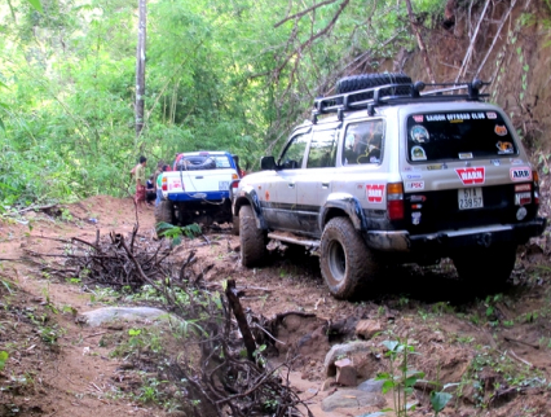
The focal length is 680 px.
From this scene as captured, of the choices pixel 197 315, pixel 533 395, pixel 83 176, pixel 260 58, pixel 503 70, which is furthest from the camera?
pixel 83 176

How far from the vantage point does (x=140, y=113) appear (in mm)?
19662

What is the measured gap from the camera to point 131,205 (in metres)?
17.5

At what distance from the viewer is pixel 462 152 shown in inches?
260

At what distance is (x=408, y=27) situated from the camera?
39.4 feet

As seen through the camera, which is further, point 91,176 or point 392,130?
point 91,176

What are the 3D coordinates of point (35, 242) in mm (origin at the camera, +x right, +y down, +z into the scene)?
(-3216, 460, 8951)

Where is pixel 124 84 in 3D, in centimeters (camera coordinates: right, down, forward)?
(-461, -376, 2071)

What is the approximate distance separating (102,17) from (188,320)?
17.6 m

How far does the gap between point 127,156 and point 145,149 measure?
644 mm

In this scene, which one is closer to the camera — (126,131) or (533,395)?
(533,395)

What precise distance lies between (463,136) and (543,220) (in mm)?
1139

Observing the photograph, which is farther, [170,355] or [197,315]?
[197,315]

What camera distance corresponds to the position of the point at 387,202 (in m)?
6.31

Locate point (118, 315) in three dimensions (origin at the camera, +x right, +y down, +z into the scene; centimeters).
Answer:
(-129, 87, 547)

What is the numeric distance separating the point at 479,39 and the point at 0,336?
8971mm

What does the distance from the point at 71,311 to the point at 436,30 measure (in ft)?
28.0

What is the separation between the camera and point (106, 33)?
2177cm

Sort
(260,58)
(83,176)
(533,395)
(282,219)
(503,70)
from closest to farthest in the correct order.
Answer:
(533,395)
(282,219)
(503,70)
(260,58)
(83,176)

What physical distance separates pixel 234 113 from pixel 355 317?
15485 mm

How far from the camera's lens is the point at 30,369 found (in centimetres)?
385

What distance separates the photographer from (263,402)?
4.73m

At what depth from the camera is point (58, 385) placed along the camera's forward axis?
3789 mm
